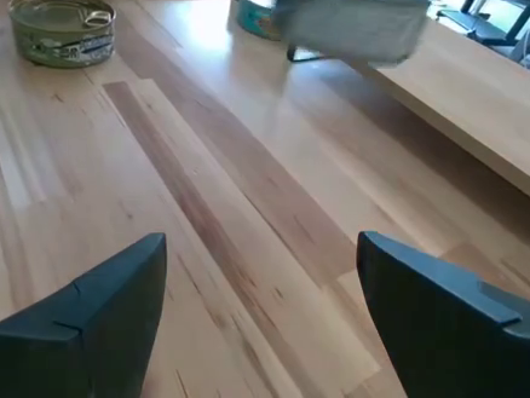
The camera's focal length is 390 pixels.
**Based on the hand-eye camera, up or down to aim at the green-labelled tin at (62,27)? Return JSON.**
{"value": "up"}

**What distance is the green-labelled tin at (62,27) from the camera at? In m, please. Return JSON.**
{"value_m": 0.321}

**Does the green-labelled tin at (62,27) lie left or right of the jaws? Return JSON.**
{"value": "left"}

